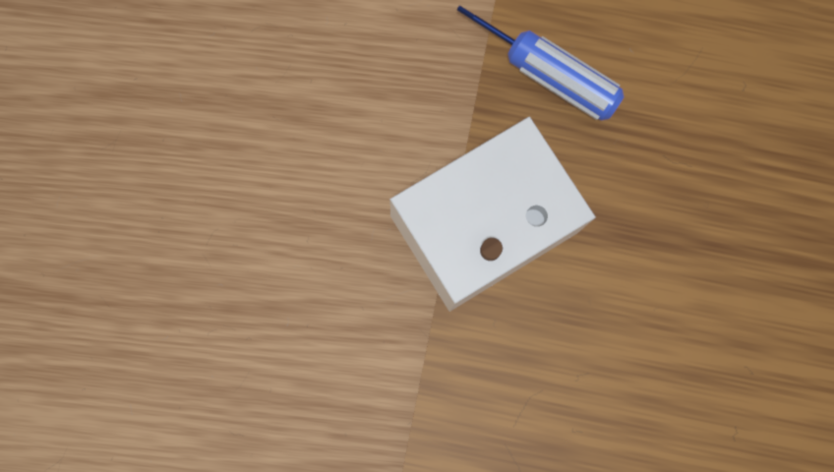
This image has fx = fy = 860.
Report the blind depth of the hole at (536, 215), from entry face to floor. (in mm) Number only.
10
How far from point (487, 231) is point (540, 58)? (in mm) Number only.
102
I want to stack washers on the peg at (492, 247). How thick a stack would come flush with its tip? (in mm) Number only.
8
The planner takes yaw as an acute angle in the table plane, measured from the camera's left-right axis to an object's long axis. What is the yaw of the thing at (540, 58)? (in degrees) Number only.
34
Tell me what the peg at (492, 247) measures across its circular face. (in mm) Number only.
10
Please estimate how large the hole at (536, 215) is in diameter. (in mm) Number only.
10
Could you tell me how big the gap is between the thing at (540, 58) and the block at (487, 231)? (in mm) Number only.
30
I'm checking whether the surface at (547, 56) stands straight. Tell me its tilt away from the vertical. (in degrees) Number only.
82
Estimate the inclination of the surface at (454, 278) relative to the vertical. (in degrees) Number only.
90
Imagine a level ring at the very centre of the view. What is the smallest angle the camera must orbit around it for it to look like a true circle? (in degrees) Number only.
10
